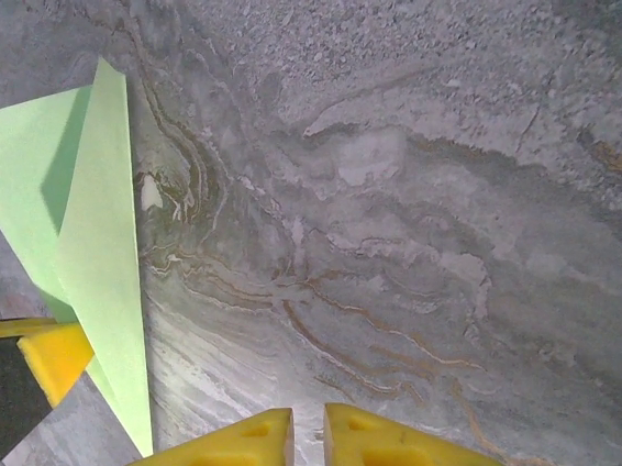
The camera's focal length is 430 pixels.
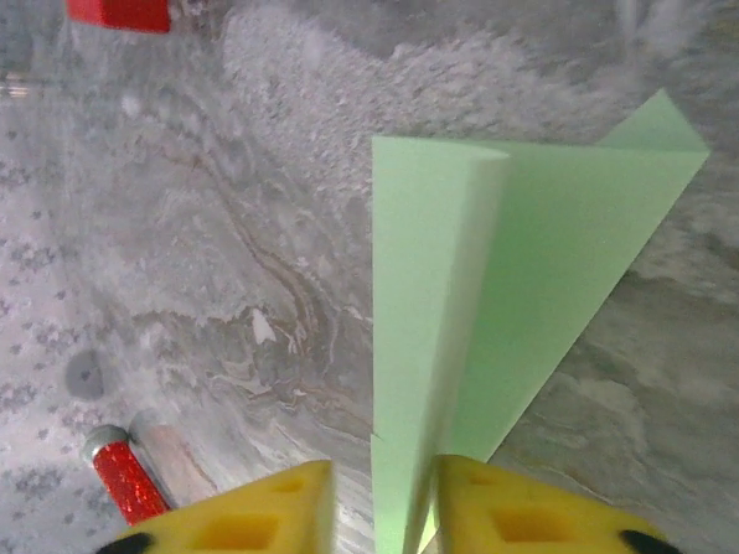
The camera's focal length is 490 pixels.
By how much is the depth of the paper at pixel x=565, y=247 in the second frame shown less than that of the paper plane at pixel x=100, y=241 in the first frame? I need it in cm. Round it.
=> 14 cm
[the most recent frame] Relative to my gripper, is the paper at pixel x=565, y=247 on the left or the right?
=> Right
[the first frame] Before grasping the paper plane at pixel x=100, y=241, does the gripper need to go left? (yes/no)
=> Yes
